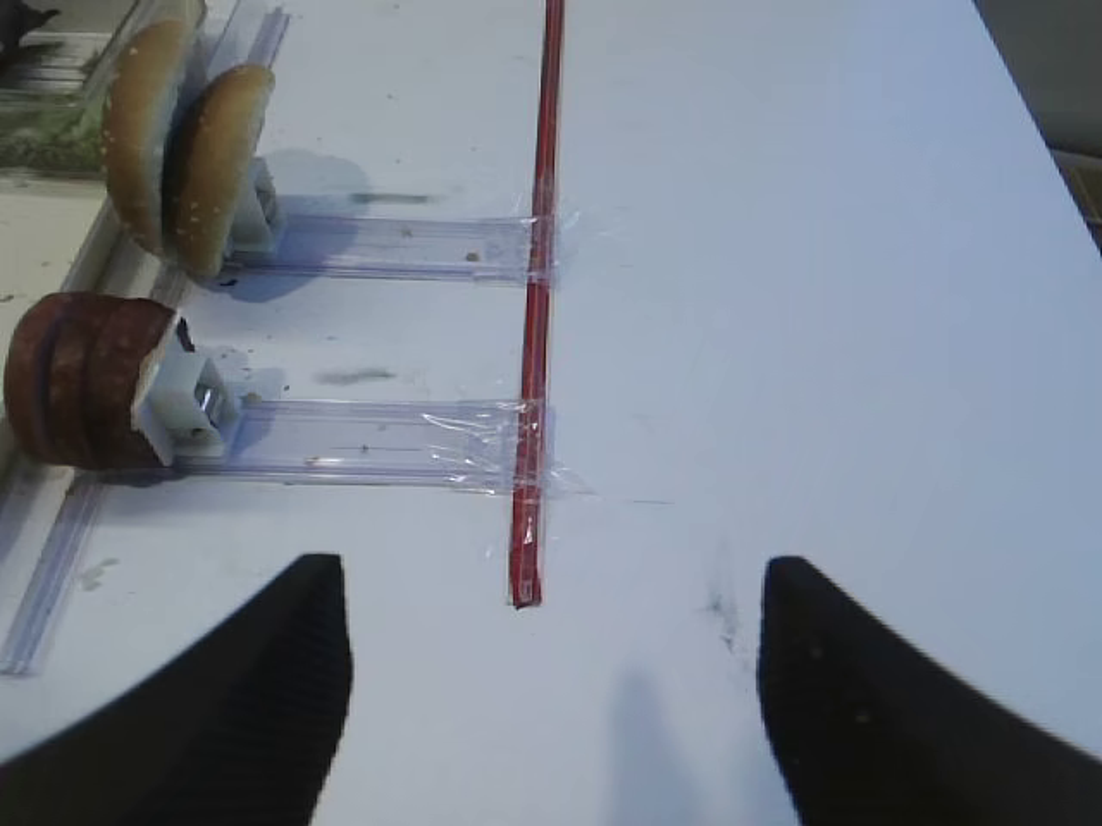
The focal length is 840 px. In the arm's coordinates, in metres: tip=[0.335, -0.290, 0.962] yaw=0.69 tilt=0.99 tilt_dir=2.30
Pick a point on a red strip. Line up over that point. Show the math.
Red strip: pixel (536, 329)
Going straight down, the gripper lands at: (581, 814)
Gap right in the image: about -0.017 m
Gap up in the image: about 0.193 m
Image right, in the arm's axes = (cos(yaw), sin(yaw)) = (cos(0.69), sin(0.69)) = (0.771, 0.637)
Image up, in the arm's axes = (-sin(yaw), cos(yaw)) = (-0.637, 0.771)
Move = gap right * image right + gap up * image up = -0.017 * (0.771, 0.637) + 0.193 * (-0.637, 0.771) = (-0.136, 0.138) m
Goal = tip + move = (0.335, -0.290) + (-0.136, 0.138) = (0.199, -0.152) m
Distance to move = sqrt((-0.136)^2 + 0.138^2) = 0.194 m
Lined up to begin with (within 0.02 m)? 0.194 >= 0.02, so no
